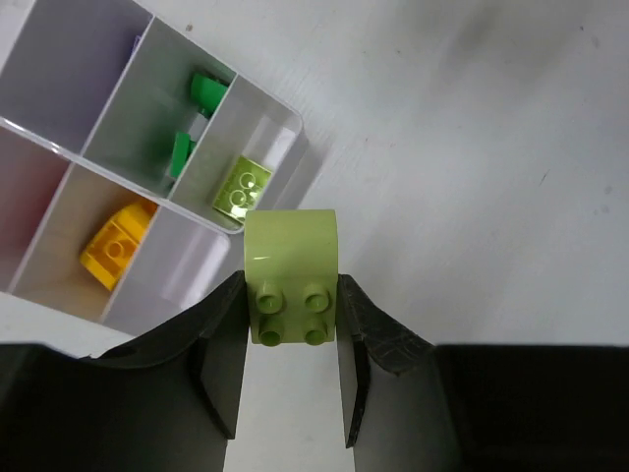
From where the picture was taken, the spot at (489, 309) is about 326 mm away.
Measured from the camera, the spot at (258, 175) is 310 mm away.
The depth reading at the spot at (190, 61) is 270 mm.
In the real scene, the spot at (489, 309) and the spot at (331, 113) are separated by 213 mm, point to point.
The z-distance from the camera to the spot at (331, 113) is 327 mm.
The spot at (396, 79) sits 321 mm from the camera.
